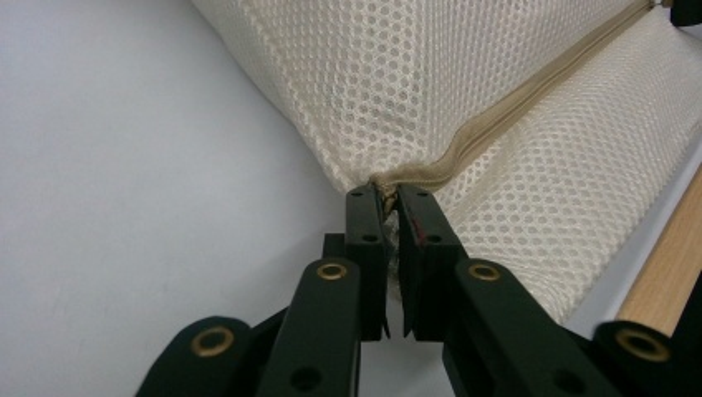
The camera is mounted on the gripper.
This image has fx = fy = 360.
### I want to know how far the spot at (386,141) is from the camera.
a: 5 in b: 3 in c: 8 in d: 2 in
a

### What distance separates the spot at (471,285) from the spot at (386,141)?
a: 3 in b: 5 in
a

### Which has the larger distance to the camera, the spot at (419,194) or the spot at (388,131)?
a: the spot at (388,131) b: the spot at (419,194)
a

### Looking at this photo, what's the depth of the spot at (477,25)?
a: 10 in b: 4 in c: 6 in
c

